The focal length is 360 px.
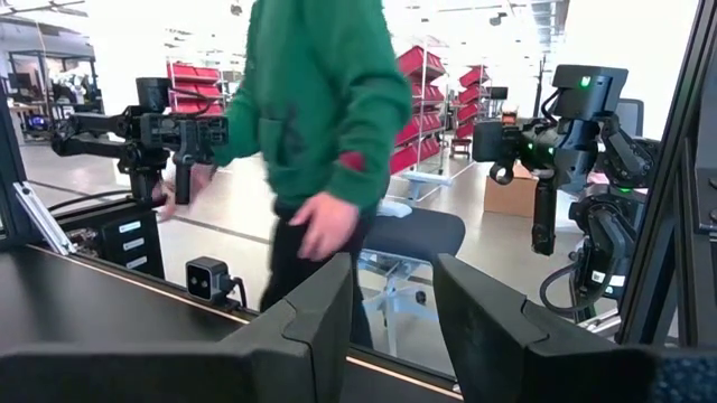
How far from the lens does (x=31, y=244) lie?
613mm

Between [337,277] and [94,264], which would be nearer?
[337,277]

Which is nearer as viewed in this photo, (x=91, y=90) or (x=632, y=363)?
(x=632, y=363)

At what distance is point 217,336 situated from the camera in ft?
1.28

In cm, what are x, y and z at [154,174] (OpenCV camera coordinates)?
(-47.7, -7.1, 82.8)

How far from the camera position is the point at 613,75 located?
402 mm

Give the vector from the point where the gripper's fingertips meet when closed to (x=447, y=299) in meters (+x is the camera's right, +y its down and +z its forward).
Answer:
(0.012, 0.005, -0.017)

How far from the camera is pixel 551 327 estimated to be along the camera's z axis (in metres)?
0.06

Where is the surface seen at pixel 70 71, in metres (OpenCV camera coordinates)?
(-3.280, -1.507, 4.034)

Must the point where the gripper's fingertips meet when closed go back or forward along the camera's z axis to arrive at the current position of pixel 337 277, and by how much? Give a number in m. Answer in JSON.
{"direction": "back", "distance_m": 0.023}

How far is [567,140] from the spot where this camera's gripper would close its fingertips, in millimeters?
391

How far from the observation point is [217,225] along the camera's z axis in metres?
3.14

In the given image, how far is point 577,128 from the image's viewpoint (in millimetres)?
416

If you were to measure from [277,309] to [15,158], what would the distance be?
78.1 cm

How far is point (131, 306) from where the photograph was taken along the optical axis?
442 millimetres

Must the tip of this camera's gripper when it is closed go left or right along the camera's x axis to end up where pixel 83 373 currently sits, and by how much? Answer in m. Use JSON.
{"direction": "left", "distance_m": 0.037}

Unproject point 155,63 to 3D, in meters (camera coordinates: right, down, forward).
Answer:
(-2.332, -1.601, 4.059)

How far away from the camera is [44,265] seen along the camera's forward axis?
0.54 m

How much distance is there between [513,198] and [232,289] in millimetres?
3339

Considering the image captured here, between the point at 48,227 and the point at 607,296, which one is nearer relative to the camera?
the point at 607,296

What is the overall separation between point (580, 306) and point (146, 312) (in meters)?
0.52

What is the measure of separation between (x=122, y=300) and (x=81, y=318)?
0.150 ft

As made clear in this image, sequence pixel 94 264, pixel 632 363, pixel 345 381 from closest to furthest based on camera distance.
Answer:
pixel 632 363 < pixel 345 381 < pixel 94 264

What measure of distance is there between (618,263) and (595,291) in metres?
0.05

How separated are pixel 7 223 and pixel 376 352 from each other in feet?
2.19

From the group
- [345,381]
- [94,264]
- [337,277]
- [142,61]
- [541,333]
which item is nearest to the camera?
[541,333]

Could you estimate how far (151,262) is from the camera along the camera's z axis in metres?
0.84
